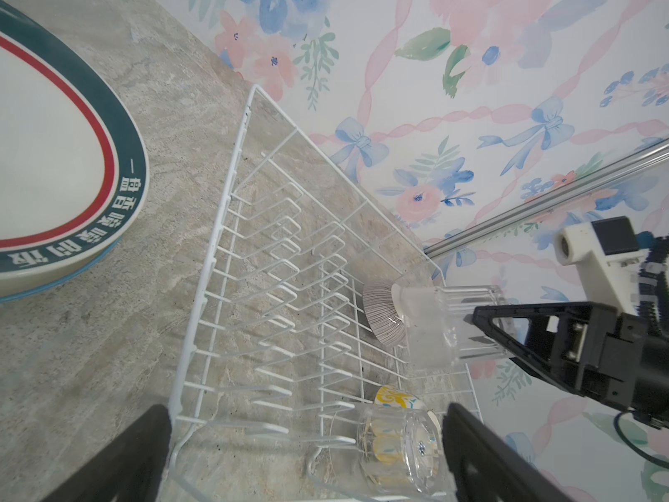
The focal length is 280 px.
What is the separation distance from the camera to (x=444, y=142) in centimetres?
66.9

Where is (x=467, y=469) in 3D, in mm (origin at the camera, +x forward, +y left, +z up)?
(84, -38, -59)

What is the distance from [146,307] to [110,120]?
0.151 metres

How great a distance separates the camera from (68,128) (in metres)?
0.200

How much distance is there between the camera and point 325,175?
594 millimetres

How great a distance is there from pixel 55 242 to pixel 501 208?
0.989 metres

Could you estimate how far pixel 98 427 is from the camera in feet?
0.570

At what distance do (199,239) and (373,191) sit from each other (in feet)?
1.796

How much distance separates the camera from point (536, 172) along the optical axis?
782 millimetres

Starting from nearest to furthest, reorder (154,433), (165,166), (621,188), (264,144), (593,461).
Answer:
(154,433) → (165,166) → (264,144) → (593,461) → (621,188)

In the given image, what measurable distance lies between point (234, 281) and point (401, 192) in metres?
0.583

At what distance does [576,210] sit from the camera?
0.813 m

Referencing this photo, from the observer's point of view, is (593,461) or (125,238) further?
(593,461)

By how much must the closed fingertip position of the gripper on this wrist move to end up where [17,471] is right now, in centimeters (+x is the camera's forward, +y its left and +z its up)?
(4.8, 17.2, -6.5)

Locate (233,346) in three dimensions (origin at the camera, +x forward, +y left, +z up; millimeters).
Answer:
(278, 106, -92)

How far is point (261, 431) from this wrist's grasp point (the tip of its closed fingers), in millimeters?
219

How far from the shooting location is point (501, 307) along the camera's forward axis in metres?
0.260

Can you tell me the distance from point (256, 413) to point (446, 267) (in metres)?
0.842

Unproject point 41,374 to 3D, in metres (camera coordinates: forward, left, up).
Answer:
(0.161, 0.190, -0.075)

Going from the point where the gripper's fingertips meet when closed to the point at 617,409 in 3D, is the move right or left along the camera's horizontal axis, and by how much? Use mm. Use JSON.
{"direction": "right", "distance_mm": 210}

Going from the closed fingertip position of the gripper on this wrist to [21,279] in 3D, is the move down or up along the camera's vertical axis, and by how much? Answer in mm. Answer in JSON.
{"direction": "up", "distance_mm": 39}

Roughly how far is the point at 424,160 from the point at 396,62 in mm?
244

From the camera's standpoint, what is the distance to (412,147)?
2.190ft

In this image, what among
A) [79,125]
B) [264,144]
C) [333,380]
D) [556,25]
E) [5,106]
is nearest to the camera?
[5,106]

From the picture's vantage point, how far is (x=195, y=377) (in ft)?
0.778

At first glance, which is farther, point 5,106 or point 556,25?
point 556,25
